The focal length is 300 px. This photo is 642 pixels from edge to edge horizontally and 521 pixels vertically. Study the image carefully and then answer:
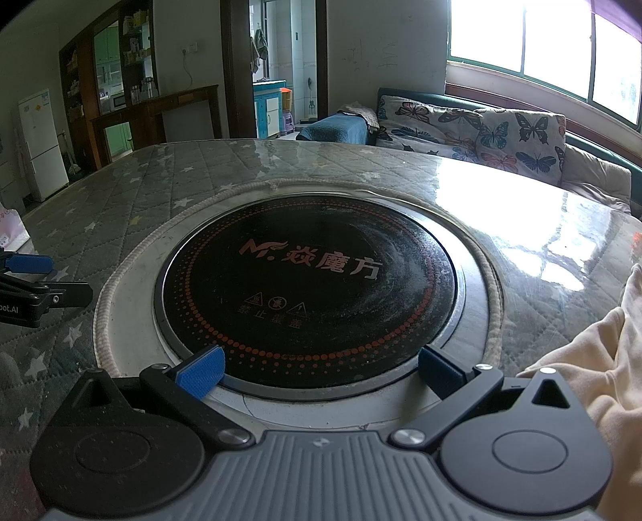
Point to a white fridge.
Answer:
(42, 144)

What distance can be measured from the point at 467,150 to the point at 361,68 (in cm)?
86.0

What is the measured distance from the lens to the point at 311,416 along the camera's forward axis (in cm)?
12.6

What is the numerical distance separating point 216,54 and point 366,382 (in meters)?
2.56

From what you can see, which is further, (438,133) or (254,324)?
(438,133)

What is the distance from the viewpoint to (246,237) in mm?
247

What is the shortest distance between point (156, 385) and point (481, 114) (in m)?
1.76

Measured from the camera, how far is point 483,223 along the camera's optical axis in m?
0.26

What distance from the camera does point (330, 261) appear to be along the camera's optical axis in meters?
0.22

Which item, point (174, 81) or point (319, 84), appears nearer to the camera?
point (319, 84)

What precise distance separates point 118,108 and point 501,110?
479.8cm

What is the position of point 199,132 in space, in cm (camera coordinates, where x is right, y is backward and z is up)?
(-103.4, -216.5, 124.8)

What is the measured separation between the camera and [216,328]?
0.17m

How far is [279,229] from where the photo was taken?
0.838 ft

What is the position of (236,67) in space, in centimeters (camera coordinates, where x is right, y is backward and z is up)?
(-65.9, -183.4, 165.1)

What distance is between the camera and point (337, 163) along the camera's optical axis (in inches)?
15.34

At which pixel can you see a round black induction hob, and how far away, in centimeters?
(309, 281), 20.1 centimeters

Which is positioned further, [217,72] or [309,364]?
[217,72]

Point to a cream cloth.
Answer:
[594, 374]

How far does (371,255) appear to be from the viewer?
22.3 cm
